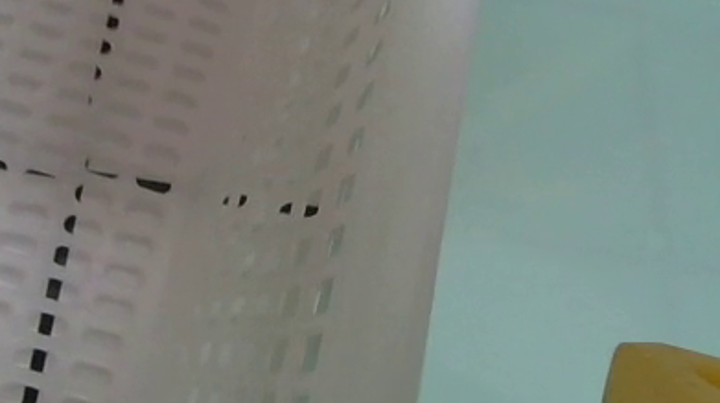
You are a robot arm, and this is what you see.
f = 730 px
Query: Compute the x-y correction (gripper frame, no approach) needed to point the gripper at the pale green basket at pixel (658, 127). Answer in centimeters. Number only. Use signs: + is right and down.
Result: (13.7, 5.4)
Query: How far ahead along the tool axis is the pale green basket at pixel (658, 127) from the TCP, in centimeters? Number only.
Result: 17.2
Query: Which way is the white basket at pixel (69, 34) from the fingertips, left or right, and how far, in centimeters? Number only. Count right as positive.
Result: -7.2
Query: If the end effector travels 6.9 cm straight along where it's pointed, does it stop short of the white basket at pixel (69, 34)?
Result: Yes
